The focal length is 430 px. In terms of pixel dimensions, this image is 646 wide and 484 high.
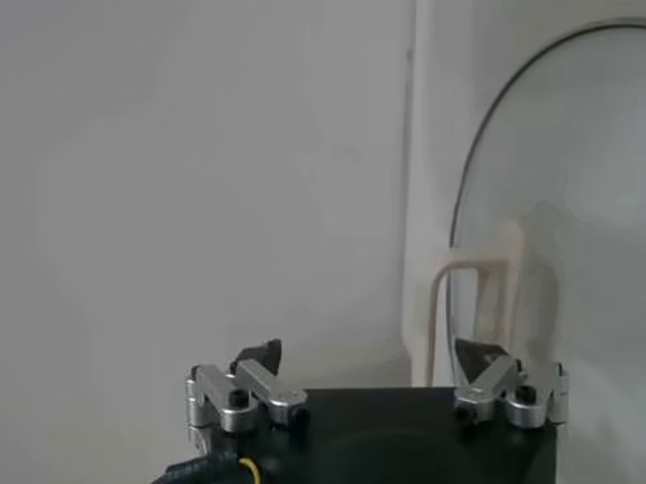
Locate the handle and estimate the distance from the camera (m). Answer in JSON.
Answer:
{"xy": [490, 284], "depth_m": 0.285}

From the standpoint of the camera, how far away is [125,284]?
541 mm

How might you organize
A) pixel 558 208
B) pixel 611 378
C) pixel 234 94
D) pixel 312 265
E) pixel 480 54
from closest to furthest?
pixel 611 378 < pixel 558 208 < pixel 480 54 < pixel 234 94 < pixel 312 265

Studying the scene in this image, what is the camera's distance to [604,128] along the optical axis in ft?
0.576

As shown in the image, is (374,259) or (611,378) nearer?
(611,378)

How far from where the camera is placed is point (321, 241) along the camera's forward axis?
54.0 cm

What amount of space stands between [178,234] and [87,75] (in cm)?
19.6

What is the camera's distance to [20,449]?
0.590 m

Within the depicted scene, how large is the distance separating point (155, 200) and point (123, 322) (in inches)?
6.44

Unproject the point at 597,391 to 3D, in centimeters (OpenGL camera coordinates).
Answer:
(12.0, -6.5, -18.0)

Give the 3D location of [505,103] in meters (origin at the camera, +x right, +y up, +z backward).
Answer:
(0.114, 0.087, -0.264)

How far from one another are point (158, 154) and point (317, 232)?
20.5 centimetres

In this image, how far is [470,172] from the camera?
1.049ft

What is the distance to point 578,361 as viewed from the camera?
0.194 meters

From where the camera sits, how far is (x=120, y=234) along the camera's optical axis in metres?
0.526

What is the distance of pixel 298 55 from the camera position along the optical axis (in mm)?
487

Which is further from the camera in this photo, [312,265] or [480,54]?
[312,265]

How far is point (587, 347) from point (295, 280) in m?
0.395
